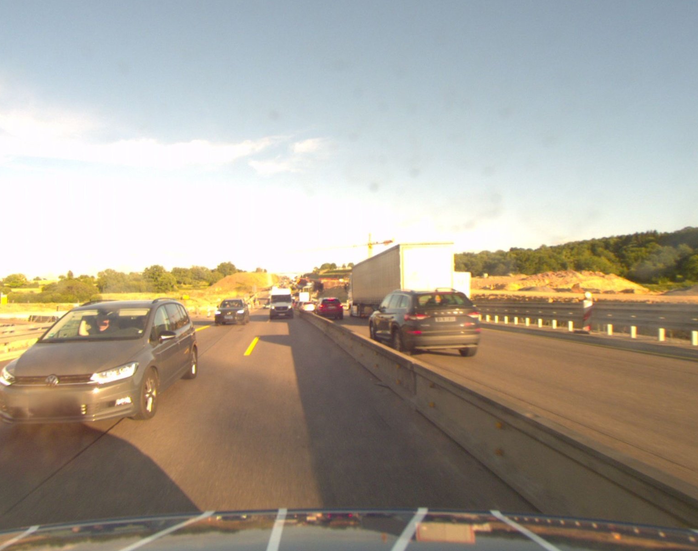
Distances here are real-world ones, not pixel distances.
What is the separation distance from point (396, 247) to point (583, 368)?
12.0 metres

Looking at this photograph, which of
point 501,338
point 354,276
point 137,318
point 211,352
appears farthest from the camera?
point 354,276

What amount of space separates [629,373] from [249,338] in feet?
41.3

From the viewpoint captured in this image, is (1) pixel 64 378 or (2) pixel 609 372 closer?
(1) pixel 64 378

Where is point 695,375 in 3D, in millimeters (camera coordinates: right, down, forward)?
(6270, 1888, 8715)

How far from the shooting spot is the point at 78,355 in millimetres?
4921

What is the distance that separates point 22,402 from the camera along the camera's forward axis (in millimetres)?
4043

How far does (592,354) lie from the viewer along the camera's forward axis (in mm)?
11363

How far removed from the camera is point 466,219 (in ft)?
62.6

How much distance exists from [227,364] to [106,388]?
5.81 meters

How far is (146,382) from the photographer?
5114 mm

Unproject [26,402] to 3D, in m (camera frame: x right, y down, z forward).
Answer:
(-3.63, 1.41, 4.06)

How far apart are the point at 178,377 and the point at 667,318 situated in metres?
13.7

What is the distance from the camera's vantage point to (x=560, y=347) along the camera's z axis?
42.2ft

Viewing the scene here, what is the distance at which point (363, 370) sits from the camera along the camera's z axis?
880 cm

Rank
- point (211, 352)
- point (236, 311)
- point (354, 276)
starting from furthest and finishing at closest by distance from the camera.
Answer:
point (354, 276), point (236, 311), point (211, 352)

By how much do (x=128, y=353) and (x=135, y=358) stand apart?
0.19 meters

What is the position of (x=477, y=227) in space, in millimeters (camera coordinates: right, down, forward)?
(5255, -2012, 18992)

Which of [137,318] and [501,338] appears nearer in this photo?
[137,318]

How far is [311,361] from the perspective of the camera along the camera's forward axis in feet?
34.8

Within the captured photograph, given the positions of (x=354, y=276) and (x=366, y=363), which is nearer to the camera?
(x=366, y=363)

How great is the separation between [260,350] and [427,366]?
6.45m

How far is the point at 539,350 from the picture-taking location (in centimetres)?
1224
